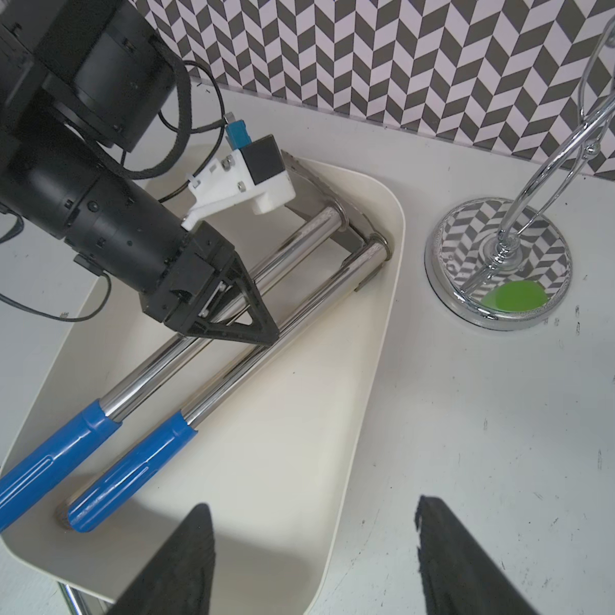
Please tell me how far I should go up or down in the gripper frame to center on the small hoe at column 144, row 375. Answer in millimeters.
In the tool frame, the vertical correction needed to align with the small hoe at column 144, row 375 is 80 millimeters down.
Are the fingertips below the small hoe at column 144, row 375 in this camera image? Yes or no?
Yes.
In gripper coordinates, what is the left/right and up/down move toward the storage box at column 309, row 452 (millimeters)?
Move the gripper 20 millimeters right and 162 millimeters down.
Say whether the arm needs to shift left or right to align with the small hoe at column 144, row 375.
From what I can see, left.
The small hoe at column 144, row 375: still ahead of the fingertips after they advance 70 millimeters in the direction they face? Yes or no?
Yes.
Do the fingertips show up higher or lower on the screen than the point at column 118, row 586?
The fingertips are higher in the camera image.
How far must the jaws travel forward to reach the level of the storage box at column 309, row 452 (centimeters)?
Close to 17.3 centimeters.
